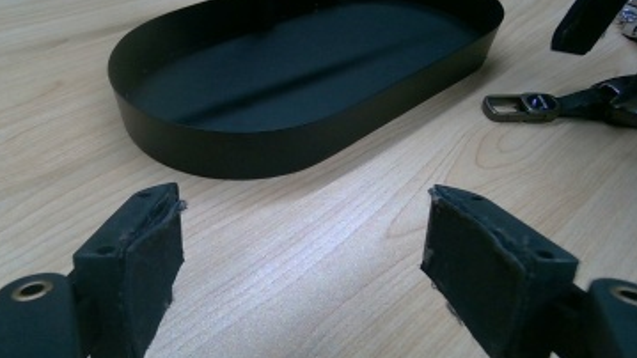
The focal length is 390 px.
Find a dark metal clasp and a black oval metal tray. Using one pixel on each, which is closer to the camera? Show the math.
Dark metal clasp: pixel (527, 107), depth: about 23.0 cm
Black oval metal tray: pixel (261, 77), depth: about 26.2 cm
Compare the depths: 23.0 < 26.2
Closer to the camera: dark metal clasp
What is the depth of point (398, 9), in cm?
34.6
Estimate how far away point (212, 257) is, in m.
0.16
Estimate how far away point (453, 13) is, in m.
0.33
